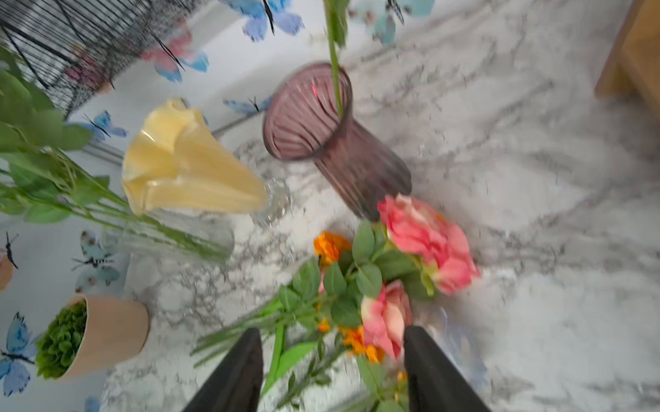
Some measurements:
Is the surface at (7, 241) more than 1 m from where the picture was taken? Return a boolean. false
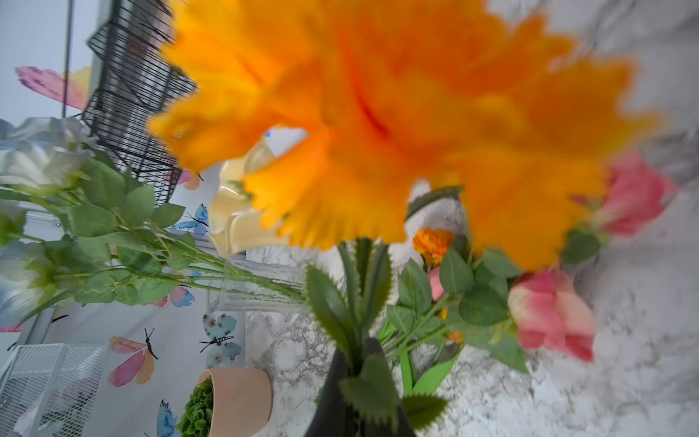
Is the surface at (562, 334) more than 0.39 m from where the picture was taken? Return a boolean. false
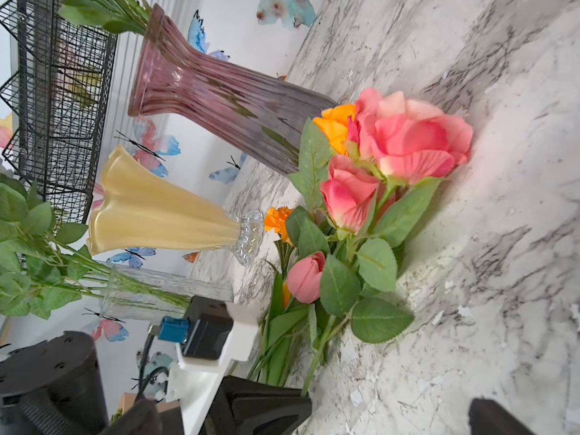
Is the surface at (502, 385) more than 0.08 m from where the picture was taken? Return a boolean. true
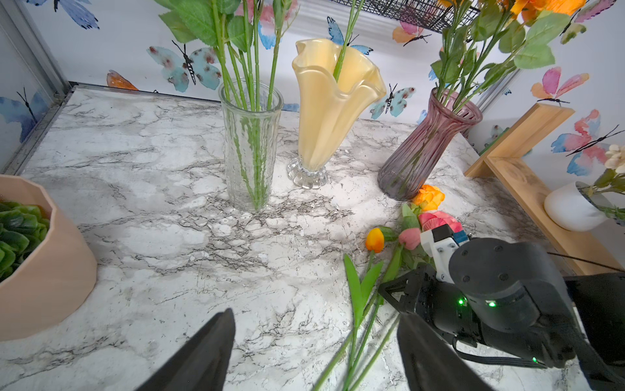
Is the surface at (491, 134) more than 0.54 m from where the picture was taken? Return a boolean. true
